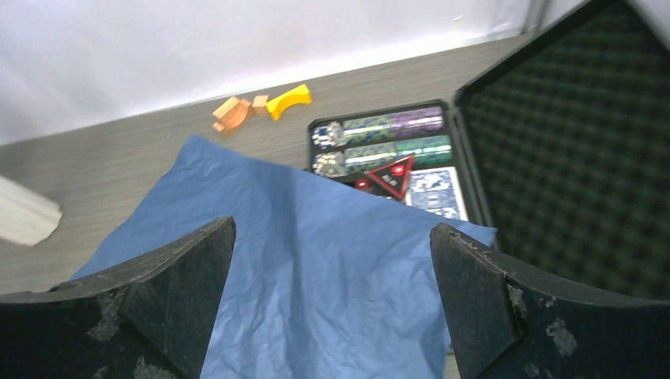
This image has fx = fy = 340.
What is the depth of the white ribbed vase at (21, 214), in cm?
52.9
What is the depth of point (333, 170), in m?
0.462
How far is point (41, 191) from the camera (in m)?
0.647
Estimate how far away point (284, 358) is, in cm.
39.7
